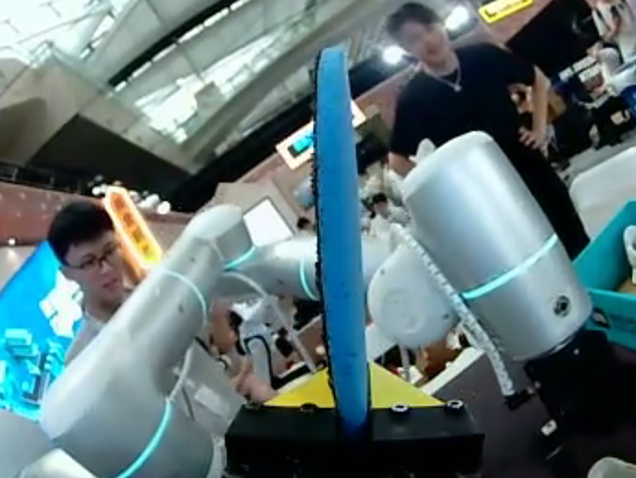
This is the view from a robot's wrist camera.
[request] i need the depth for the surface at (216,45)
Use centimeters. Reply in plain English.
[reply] Looking through the camera, the surface at (216,45) is about 554.2cm away.
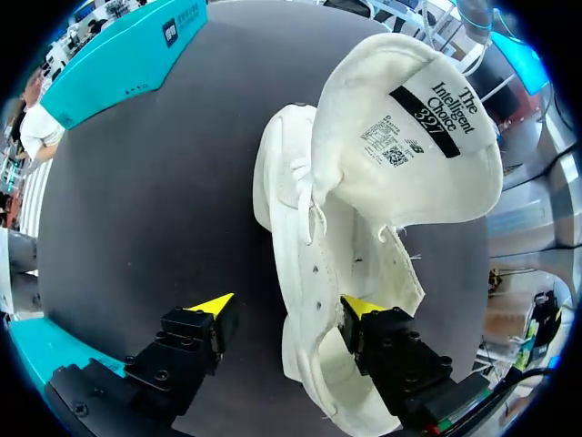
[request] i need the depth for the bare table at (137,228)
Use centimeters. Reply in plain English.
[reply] Looking through the camera, the bare table at (137,228) is about 16.7cm away.
